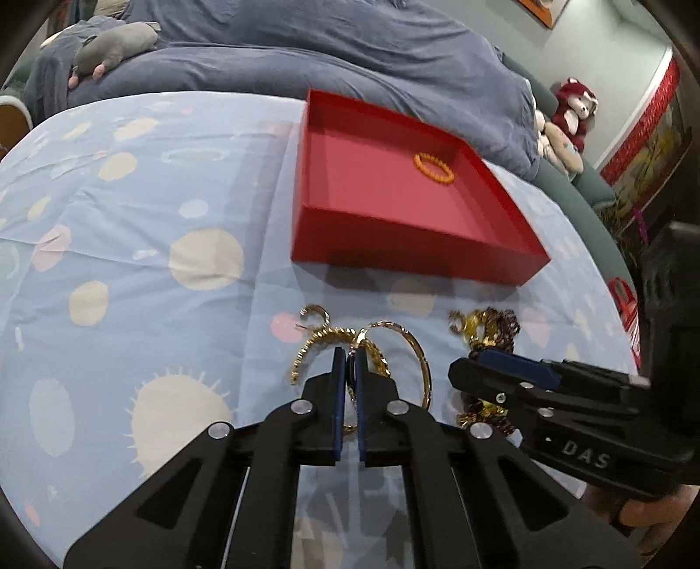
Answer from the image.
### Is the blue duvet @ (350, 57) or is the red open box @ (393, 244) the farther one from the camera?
blue duvet

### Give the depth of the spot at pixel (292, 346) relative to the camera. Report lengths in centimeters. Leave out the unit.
15

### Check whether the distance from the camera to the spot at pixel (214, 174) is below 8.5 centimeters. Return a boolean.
False

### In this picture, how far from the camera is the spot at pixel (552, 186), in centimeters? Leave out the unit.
94

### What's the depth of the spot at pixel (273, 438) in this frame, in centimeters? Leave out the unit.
6

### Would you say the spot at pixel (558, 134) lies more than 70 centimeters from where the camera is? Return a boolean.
True

